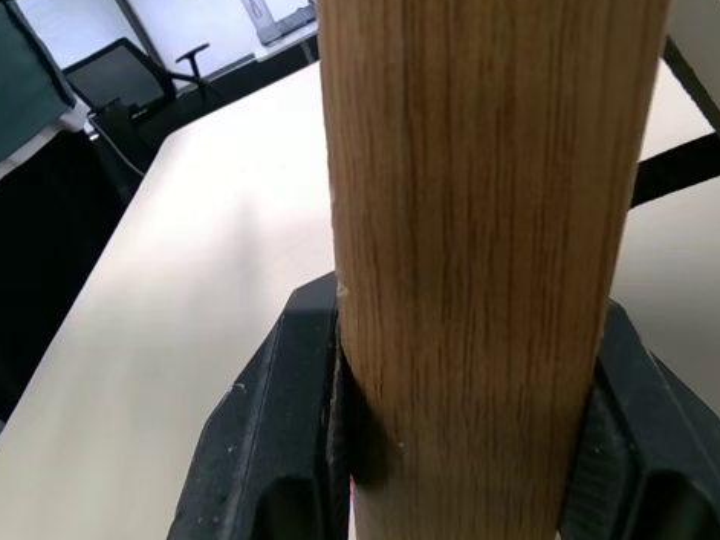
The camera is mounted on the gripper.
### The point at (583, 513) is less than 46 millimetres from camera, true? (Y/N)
N

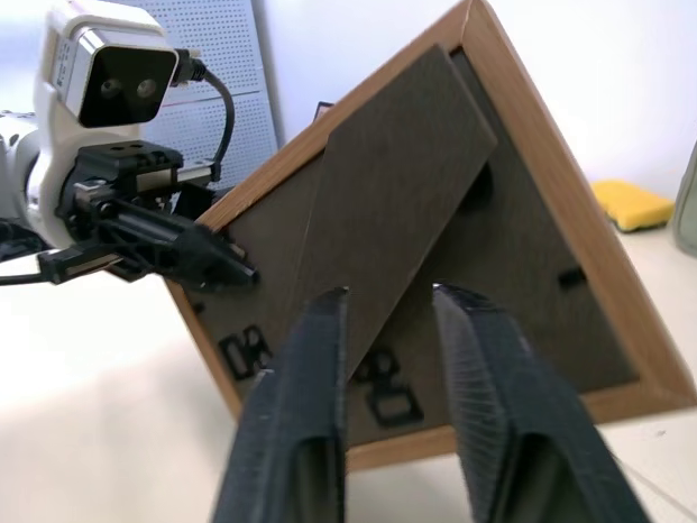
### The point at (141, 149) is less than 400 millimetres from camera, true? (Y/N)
Y

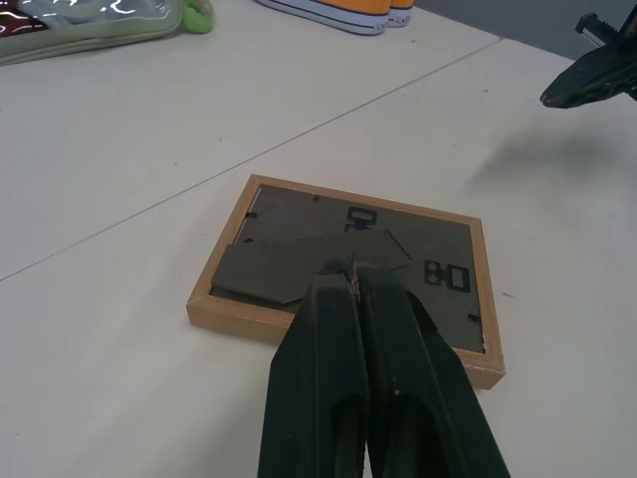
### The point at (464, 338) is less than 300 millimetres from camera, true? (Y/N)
Y

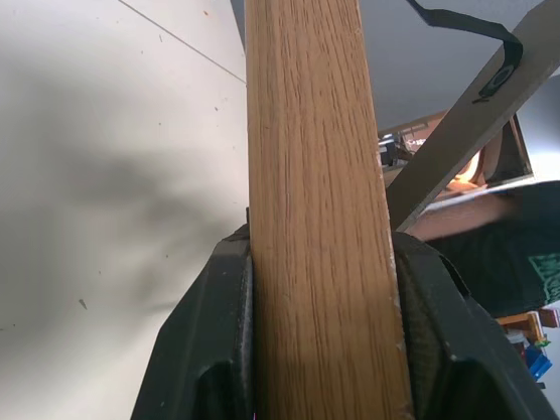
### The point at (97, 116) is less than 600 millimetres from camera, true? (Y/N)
Y

